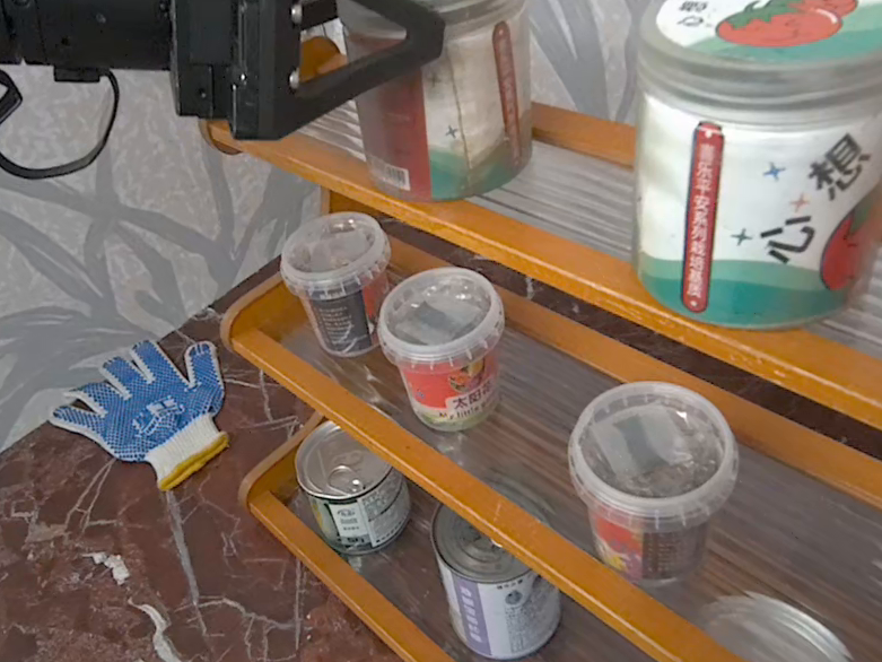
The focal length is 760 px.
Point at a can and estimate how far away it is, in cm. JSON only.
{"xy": [352, 485], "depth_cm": 53.2}
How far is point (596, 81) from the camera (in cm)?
65.6
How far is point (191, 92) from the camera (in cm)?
27.9
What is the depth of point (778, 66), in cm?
20.9
